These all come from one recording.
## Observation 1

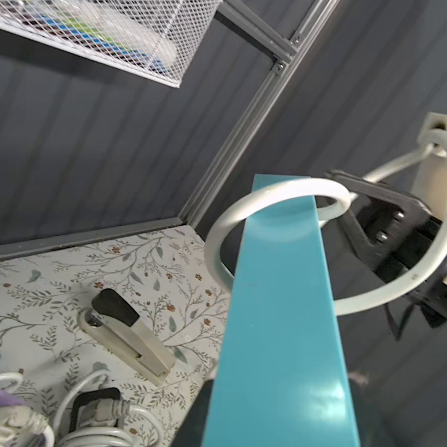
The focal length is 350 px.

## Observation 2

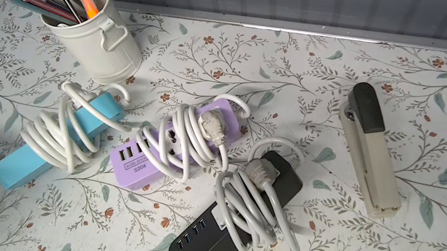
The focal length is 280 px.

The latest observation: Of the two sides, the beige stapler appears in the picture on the right.
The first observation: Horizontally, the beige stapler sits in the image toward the left.
